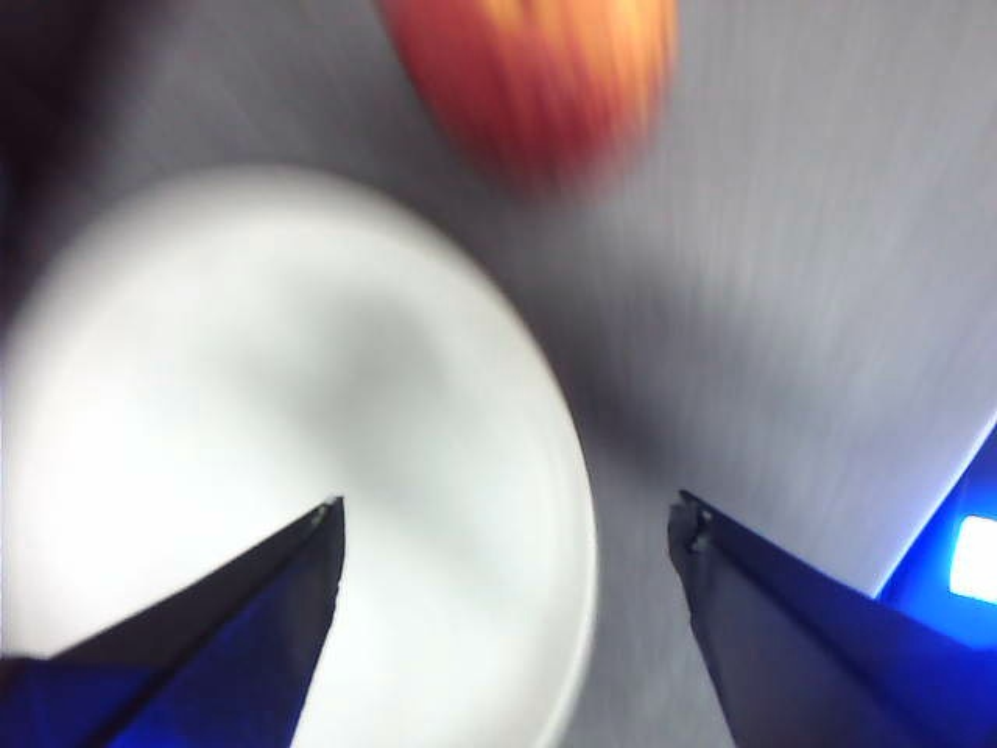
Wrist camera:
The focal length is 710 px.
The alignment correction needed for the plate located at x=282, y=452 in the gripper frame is 73 mm left and 31 mm down.
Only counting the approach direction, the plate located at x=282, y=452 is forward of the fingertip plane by 89 mm.
